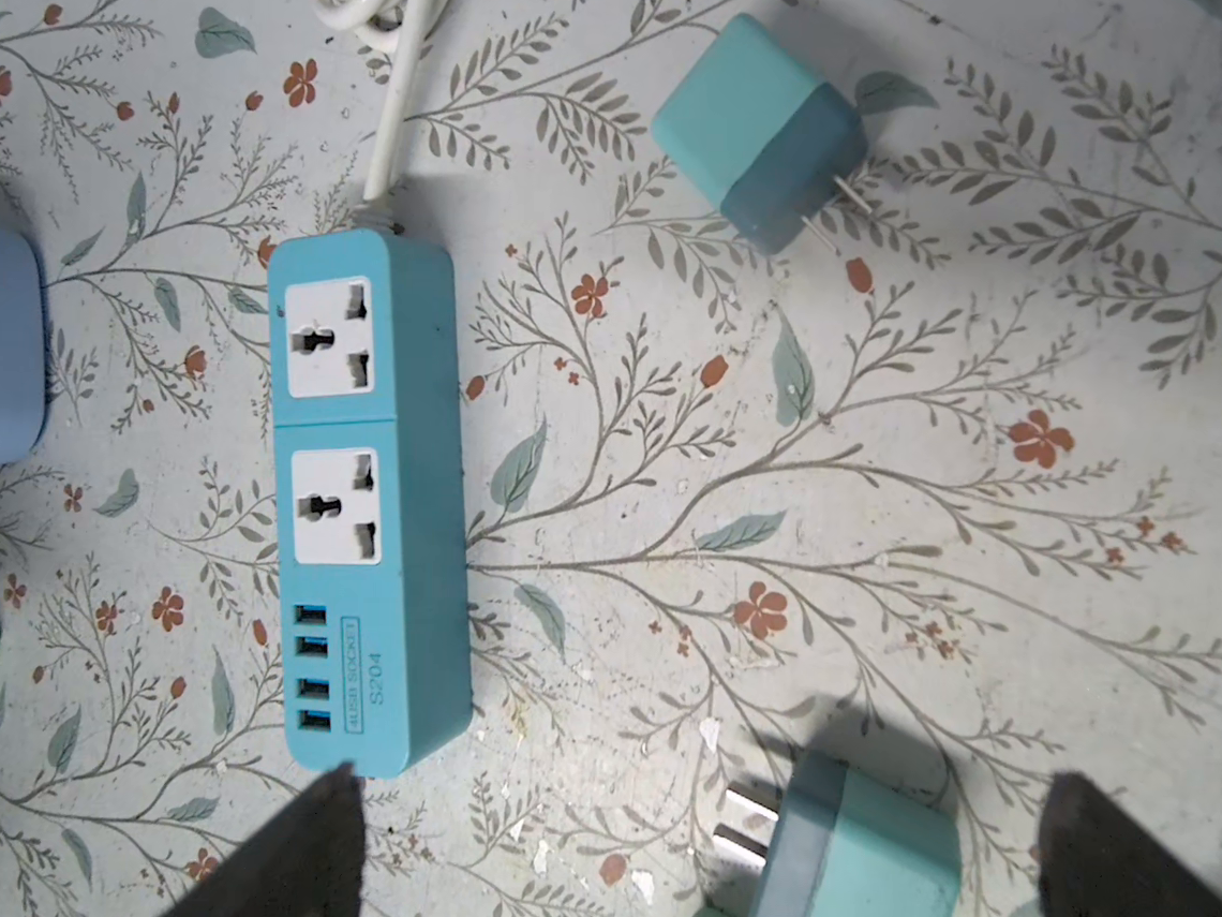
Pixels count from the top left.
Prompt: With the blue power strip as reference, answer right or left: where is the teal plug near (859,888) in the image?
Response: right

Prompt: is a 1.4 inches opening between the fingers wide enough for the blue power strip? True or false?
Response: False

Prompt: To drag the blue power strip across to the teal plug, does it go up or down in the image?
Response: down

